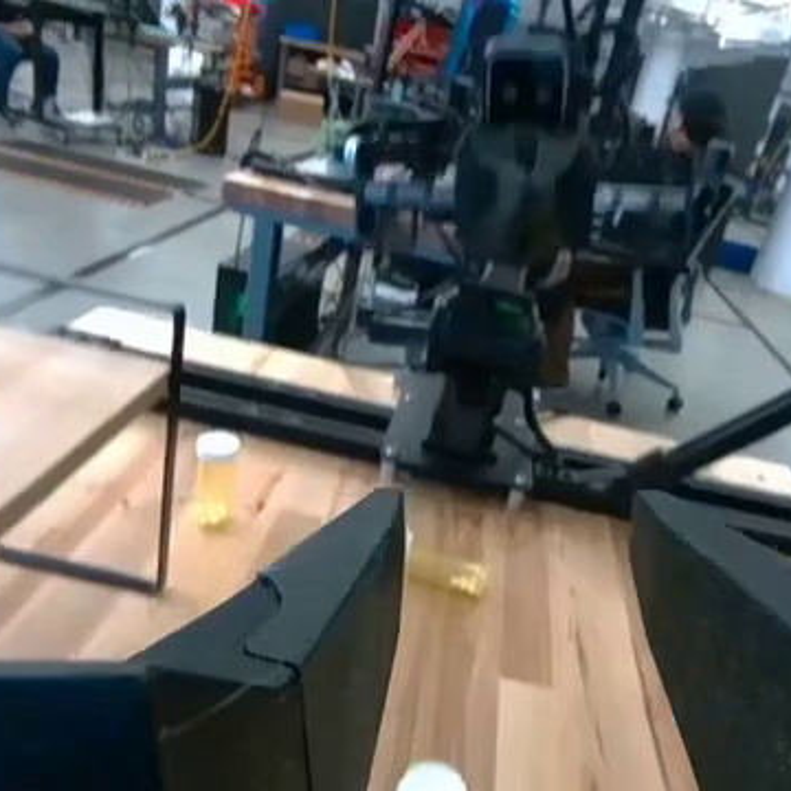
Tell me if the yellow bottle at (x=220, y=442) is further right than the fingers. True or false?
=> false
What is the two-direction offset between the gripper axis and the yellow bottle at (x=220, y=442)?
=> Shift 171 mm left and 128 mm down.
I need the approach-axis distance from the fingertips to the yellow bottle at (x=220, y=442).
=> I'd say 330 mm.
